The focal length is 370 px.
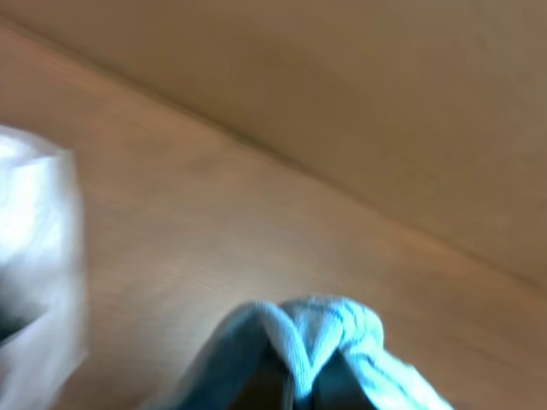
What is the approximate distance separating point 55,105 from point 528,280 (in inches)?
33.34

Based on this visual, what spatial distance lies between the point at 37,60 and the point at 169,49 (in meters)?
0.191

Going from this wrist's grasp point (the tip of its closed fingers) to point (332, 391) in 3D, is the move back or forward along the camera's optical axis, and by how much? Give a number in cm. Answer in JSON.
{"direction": "back", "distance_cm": 3.6}

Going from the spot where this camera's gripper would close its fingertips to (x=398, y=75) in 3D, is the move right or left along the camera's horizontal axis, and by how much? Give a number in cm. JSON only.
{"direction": "right", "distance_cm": 12.2}

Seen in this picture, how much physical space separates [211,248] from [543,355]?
0.653m

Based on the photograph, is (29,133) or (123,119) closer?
(29,133)

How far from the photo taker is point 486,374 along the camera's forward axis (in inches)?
23.23

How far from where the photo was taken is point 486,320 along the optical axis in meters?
0.631

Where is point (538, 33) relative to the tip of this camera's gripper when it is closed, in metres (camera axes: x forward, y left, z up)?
(0.195, -0.214, 0.178)

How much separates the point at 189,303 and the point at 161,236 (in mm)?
92

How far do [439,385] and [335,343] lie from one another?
0.588 m

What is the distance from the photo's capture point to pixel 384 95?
40.1 cm

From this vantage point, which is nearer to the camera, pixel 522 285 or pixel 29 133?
pixel 29 133

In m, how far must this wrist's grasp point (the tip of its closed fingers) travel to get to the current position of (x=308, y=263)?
0.452

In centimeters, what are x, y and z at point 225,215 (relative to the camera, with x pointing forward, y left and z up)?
(52.1, 6.6, -1.5)

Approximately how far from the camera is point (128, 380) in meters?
0.413

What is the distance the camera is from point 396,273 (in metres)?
0.594

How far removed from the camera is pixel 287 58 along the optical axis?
402 millimetres

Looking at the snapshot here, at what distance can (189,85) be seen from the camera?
0.492 m

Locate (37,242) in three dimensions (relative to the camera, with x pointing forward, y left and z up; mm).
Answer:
(368, 223, -35)

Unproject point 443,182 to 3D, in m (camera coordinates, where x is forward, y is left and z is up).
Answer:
(0.504, -0.241, 0.031)

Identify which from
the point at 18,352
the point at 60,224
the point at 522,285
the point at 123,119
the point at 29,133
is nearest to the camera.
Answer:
the point at 18,352

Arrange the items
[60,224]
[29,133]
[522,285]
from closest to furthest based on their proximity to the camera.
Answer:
[60,224], [29,133], [522,285]

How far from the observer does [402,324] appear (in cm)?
56.5

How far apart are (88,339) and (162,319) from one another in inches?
3.03

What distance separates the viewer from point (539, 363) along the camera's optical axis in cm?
64.3
